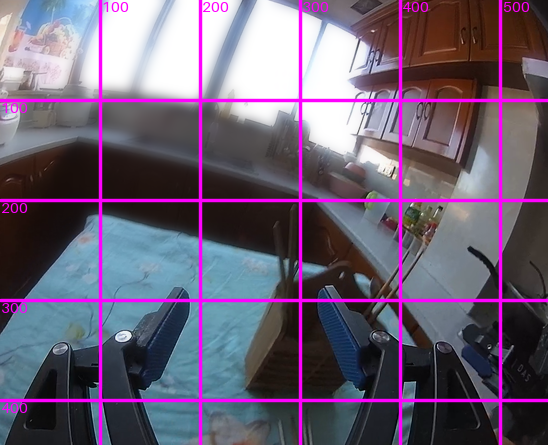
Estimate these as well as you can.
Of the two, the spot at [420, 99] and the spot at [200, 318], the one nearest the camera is the spot at [200, 318].
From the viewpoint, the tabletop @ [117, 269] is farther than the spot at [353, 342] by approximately 11 inches.
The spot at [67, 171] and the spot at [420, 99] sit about 76 inches from each other.
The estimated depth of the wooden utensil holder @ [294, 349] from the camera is 9 inches.
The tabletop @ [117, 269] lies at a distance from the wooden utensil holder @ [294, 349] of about 13 inches.
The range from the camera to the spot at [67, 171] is 36 inches.
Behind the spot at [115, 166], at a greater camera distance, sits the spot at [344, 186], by 23 inches.
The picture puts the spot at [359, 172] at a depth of 65 inches.
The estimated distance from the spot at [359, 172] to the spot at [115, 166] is 63 inches.
